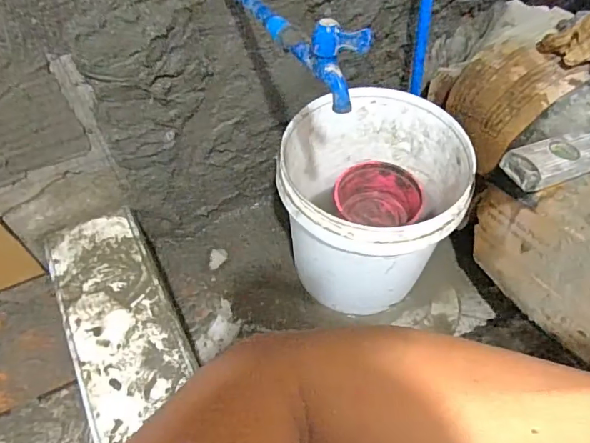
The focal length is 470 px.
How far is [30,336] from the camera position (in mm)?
902

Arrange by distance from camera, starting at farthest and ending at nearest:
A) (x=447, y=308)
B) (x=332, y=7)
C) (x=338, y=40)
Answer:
(x=447, y=308)
(x=332, y=7)
(x=338, y=40)

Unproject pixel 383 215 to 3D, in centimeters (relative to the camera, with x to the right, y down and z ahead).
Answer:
(17.6, -1.2, 92.5)

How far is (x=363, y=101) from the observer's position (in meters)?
0.82

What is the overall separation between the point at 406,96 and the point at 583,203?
0.31m

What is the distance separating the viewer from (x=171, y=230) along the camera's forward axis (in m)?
0.98

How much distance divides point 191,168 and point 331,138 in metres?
0.27

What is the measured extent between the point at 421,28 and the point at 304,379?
0.73 metres

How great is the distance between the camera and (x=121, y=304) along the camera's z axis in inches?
29.63

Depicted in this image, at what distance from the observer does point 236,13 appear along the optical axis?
708 mm

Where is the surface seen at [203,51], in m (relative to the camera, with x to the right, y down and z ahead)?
(-0.140, -0.261, 0.719)

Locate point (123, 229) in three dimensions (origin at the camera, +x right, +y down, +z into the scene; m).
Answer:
(-0.305, 0.015, 0.836)

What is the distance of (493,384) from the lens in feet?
0.80

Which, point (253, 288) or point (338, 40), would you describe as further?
point (253, 288)

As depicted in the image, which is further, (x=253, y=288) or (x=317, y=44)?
(x=253, y=288)

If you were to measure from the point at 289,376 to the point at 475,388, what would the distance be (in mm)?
96

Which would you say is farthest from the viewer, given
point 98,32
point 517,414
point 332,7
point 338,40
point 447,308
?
point 447,308

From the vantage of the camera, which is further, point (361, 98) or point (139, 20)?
point (361, 98)

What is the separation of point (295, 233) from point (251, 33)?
33.5 cm

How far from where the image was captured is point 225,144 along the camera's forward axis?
869 mm

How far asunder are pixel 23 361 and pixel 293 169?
61.7 centimetres

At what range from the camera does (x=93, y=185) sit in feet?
2.69

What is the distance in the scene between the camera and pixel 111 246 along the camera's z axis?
2.688 feet
